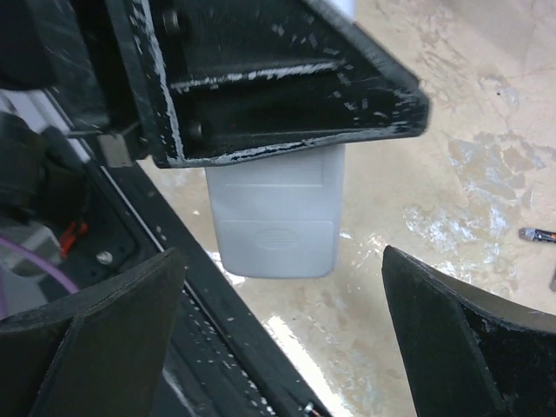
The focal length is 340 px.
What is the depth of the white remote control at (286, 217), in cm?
14.1
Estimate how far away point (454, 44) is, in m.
0.363
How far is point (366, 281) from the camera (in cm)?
32.9
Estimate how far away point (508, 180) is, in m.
0.328
